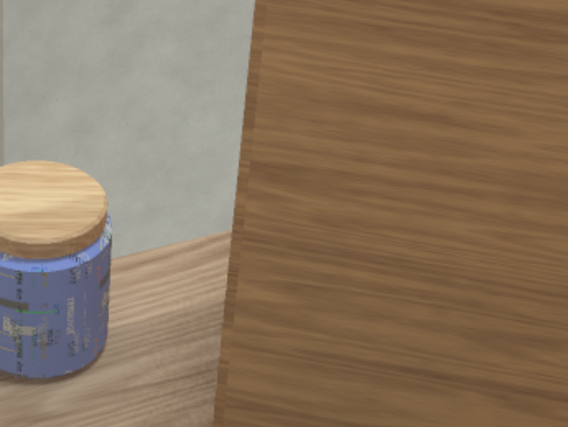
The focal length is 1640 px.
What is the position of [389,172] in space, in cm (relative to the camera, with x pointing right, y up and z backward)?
(5.1, 2.0, -80.1)

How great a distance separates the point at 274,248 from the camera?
33.00 inches

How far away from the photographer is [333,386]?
0.885 m

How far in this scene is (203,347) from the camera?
1.027 m

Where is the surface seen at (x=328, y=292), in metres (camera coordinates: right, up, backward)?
(0.023, -0.041, -0.849)

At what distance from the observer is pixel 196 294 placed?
1069 millimetres

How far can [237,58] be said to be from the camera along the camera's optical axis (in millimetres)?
2117

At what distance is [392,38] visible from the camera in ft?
2.491

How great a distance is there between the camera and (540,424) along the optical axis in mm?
877

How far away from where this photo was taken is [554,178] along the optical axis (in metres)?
0.789

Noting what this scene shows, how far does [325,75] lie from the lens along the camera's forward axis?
2.544ft
